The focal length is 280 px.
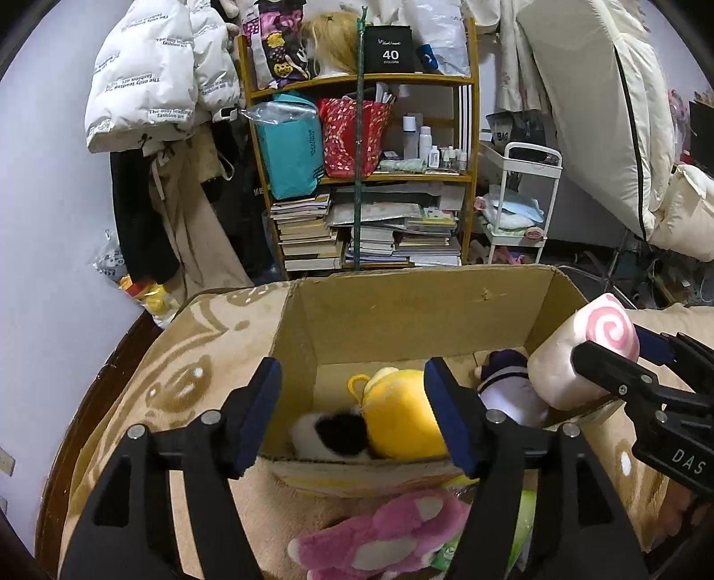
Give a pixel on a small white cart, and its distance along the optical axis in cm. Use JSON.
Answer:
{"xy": [522, 201], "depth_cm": 74.8}

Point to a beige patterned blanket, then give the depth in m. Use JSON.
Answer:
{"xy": [201, 370], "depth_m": 0.272}

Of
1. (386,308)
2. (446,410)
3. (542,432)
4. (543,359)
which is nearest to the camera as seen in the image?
(542,432)

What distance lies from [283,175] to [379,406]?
29.50 inches

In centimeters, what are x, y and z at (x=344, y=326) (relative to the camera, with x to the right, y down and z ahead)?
(-0.8, 3.1, 24.4)

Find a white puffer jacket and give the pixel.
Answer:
(152, 76)

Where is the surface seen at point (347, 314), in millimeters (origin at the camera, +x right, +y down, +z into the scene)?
(-5, 20, 236)

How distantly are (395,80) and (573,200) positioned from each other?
99.5 centimetres

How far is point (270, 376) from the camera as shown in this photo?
0.301 feet

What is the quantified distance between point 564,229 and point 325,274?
117.7 cm

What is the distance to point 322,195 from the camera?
84.6 centimetres

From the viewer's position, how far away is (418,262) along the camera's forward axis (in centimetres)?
96.2

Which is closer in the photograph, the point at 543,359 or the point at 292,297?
the point at 543,359

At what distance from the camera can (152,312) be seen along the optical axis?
2.737 ft

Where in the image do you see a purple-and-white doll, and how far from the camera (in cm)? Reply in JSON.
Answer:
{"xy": [509, 388], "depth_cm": 17.3}

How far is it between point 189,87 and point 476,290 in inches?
27.12

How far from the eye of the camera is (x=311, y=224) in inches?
34.77

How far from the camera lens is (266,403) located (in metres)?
0.083

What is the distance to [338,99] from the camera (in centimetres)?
65.3

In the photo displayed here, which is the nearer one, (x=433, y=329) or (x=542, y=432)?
(x=542, y=432)

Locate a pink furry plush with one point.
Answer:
(379, 540)

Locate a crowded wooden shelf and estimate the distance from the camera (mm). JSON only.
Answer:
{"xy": [362, 147], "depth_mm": 728}

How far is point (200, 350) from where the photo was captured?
0.312 m
